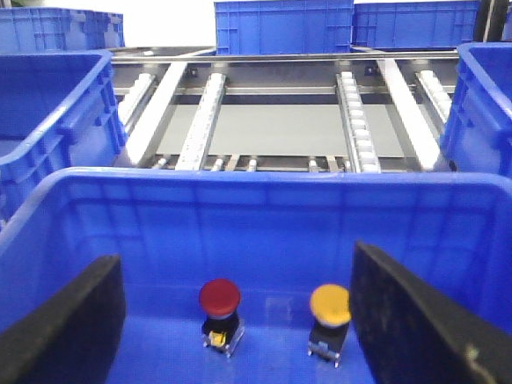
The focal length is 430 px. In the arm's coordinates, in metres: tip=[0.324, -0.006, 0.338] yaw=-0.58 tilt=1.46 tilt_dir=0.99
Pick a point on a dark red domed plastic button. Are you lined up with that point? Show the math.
Dark red domed plastic button: pixel (219, 295)
Spot straight below the gripper: below the picture
Gap right in the picture: about -0.019 m
Gap up in the picture: about 0.213 m
Picture right, in the arm's axes = (cos(yaw), sin(yaw)) = (cos(-0.58), sin(-0.58)) = (0.836, -0.548)
Picture up, in the arm's axes = (-sin(yaw), cos(yaw)) = (0.548, 0.836)
Move = gap right * picture right + gap up * picture up = -0.019 * (0.836, -0.548) + 0.213 * (0.548, 0.836) = (0.101, 0.188) m
New position = tip + move = (0.324, -0.006) + (0.101, 0.188) = (0.425, 0.182) m
Distance to move = sqrt(0.101^2 + 0.188^2) = 0.213 m
Lined up (within 0.02 m)? 0.213 >= 0.02, so no
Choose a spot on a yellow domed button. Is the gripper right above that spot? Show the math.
Yellow domed button: pixel (329, 298)
Spot straight below the gripper: below the picture
Gap right in the picture: about 0.080 m
Gap up in the picture: about 0.202 m
Picture right, in the arm's axes = (cos(yaw), sin(yaw)) = (cos(-0.58), sin(-0.58)) = (0.836, -0.548)
Picture up, in the arm's axes = (-sin(yaw), cos(yaw)) = (0.548, 0.836)
Move = gap right * picture right + gap up * picture up = 0.080 * (0.836, -0.548) + 0.202 * (0.548, 0.836) = (0.178, 0.125) m
New position = tip + move = (0.324, -0.006) + (0.178, 0.125) = (0.502, 0.119) m
Distance to move = sqrt(0.178^2 + 0.125^2) = 0.218 m
Lined up (within 0.02 m)? 0.218 >= 0.02, so no
